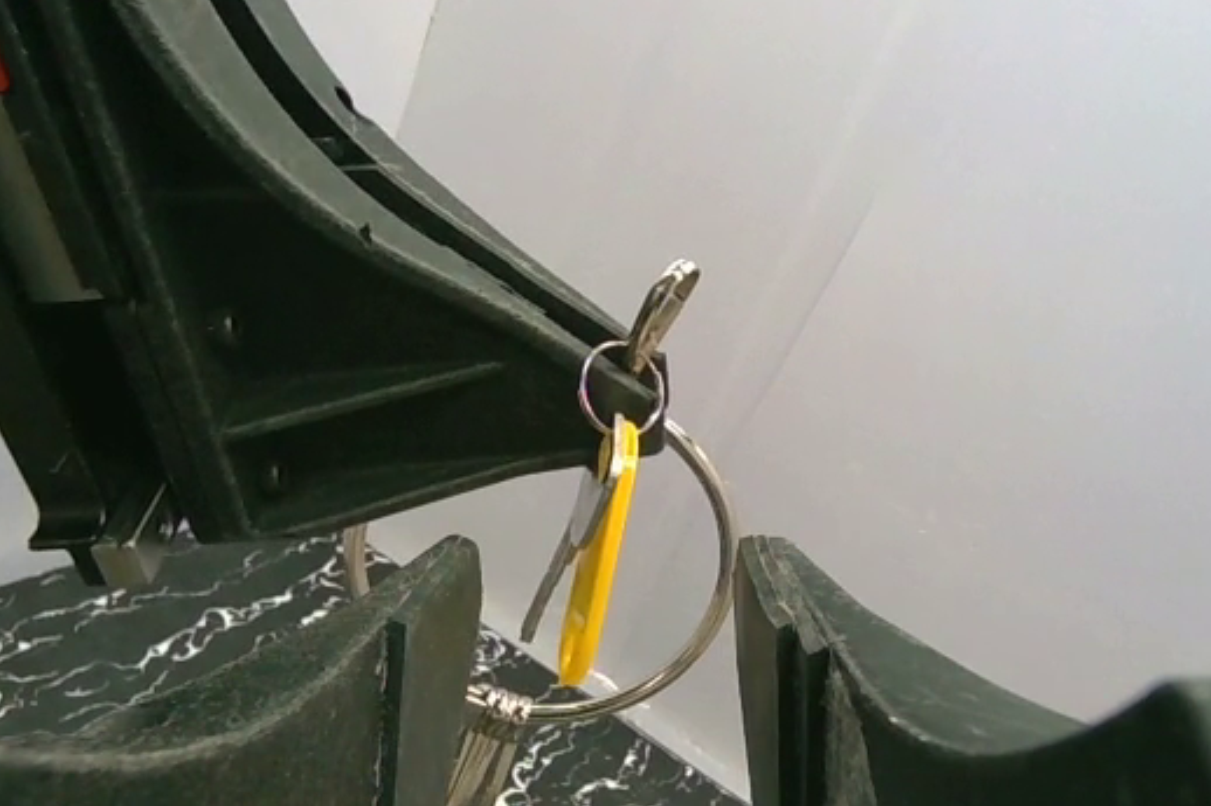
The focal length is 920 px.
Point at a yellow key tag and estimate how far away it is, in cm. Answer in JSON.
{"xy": [599, 559], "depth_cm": 16.7}
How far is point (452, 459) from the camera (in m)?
0.17
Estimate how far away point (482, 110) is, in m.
0.81
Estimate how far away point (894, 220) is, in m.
0.71
